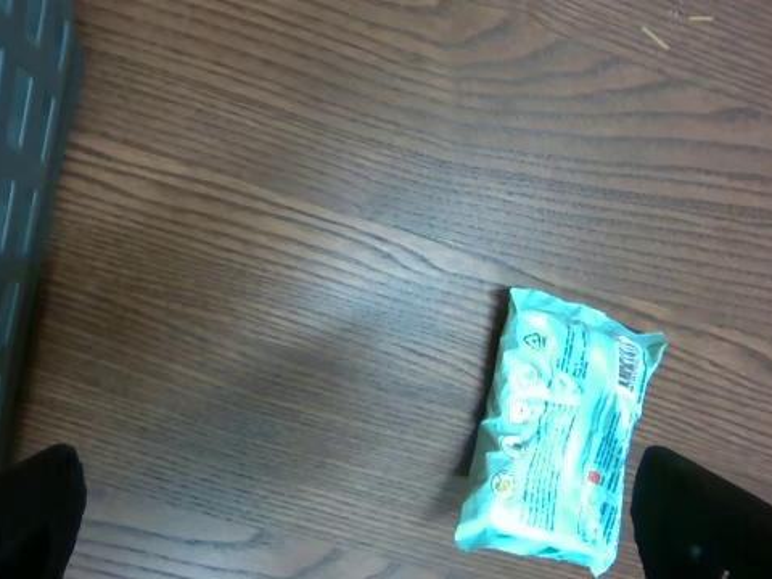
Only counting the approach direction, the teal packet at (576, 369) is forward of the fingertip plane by 138 mm.
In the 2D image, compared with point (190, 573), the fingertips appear higher.
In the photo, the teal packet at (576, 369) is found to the right of the gripper.
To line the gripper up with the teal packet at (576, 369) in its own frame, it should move 109 mm to the right and 71 mm down.
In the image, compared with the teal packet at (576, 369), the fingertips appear lower.
